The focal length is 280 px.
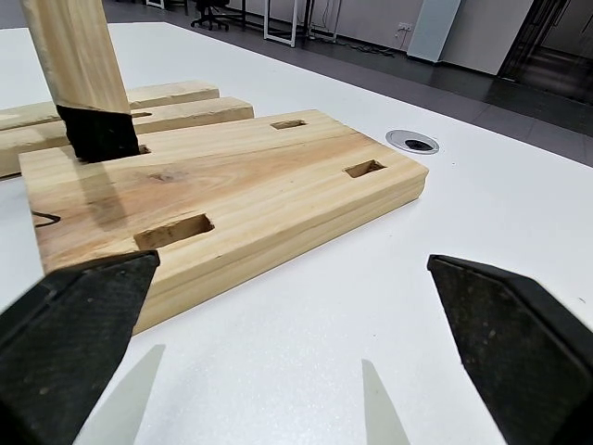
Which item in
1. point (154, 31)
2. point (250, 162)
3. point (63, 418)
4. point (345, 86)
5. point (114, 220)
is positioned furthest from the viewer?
point (154, 31)

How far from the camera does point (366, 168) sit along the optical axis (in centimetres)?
21.4

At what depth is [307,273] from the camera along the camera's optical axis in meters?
0.157

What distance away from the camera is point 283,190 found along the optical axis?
0.554ft

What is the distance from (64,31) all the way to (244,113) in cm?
15.3

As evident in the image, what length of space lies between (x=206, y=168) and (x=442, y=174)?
0.213 m

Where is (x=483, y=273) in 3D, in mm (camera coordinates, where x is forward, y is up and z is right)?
(71, -9, 47)

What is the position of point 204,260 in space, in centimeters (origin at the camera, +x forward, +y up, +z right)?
(12.4, -0.9, -4.0)

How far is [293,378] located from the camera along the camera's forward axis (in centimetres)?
11.6

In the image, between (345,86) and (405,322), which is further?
(345,86)

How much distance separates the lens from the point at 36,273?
5.36 inches

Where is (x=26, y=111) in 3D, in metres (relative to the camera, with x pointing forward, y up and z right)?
(0.215, 0.099, -0.208)

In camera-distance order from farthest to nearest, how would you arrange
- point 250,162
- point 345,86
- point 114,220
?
point 345,86 → point 250,162 → point 114,220

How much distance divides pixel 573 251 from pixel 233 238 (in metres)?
0.241

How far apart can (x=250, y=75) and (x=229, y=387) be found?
432 millimetres

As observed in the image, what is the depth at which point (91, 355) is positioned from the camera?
0.065m

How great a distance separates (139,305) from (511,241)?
0.769 feet

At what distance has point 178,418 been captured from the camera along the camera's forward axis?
9.9 centimetres

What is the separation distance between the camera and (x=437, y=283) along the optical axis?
92 mm

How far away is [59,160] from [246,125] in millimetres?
125

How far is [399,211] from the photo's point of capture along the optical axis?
0.213 m

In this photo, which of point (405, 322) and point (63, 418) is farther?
point (405, 322)
